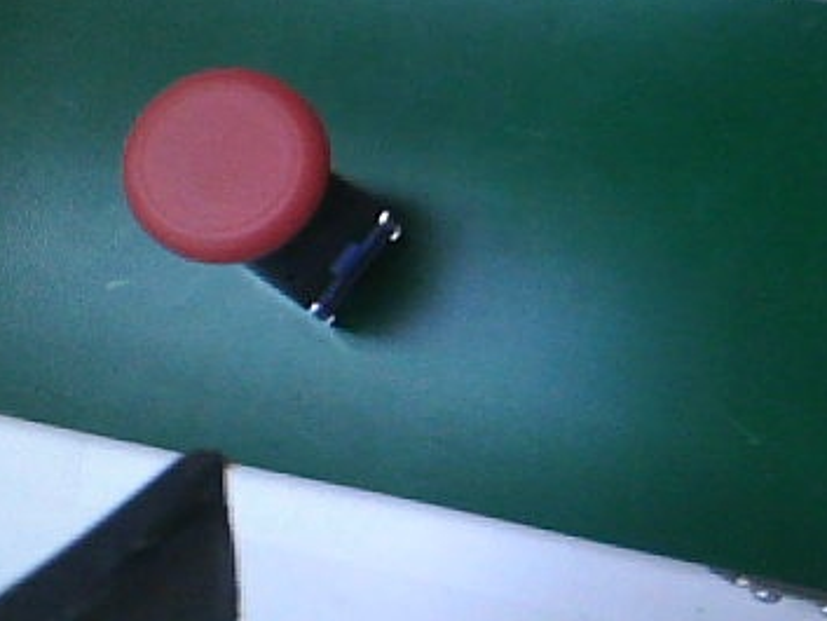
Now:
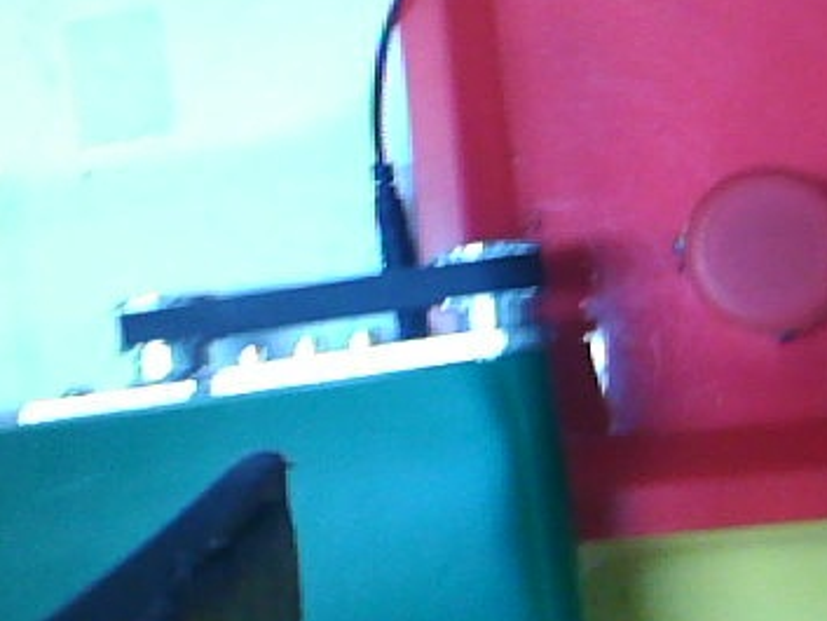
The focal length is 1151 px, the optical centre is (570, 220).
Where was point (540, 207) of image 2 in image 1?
out of view
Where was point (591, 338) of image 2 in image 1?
out of view
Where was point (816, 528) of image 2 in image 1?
out of view
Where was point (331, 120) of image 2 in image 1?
out of view
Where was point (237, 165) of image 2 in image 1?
out of view
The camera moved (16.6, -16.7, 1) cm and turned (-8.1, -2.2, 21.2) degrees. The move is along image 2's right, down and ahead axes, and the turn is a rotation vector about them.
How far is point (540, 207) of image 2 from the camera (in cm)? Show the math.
Match in image 1: out of view, so can't triangulate
Estimated depth ≈ 34.1 cm
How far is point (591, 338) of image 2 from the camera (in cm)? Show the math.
Match in image 1: out of view, so can't triangulate
Estimated depth ≈ 33.7 cm
